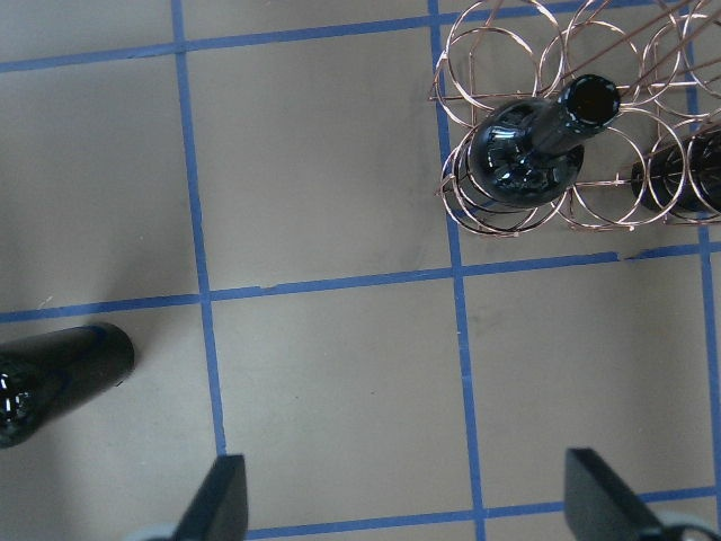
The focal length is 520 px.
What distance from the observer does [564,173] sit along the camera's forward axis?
32.7 cm

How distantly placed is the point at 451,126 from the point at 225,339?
0.298 metres

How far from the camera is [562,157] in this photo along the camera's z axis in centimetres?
31.5

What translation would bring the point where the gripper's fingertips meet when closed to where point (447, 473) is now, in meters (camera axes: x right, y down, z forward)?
(0.068, 0.142, 0.349)

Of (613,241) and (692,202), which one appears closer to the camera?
(692,202)

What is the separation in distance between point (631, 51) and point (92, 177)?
527mm

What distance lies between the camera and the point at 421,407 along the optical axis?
506 mm

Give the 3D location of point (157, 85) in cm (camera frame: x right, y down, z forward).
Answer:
(-20.0, -17.3, 49.5)

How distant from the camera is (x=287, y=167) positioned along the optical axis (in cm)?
49.7

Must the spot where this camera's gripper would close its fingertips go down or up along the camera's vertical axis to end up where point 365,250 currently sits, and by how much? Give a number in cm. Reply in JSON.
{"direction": "up", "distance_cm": 7.6}

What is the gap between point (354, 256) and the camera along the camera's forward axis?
500mm

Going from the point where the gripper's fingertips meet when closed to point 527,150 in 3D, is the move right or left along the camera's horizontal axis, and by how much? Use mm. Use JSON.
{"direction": "right", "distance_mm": 85}

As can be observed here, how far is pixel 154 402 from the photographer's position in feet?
1.672

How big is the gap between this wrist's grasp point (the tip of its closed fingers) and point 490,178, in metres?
0.223

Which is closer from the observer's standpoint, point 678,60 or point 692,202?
point 692,202

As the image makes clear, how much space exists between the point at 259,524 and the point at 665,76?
58.4 cm

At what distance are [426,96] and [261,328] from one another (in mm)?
272

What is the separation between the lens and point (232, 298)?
1.652ft

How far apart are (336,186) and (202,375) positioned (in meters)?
0.226

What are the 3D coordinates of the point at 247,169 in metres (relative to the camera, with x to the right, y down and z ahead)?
(-0.115, -0.093, 0.498)

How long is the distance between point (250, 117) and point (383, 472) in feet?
1.202

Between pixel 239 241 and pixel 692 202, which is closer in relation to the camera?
pixel 692 202

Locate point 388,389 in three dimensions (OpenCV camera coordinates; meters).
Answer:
(0.020, 0.119, 0.506)

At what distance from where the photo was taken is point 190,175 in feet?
1.637

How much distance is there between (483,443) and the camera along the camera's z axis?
1.662ft
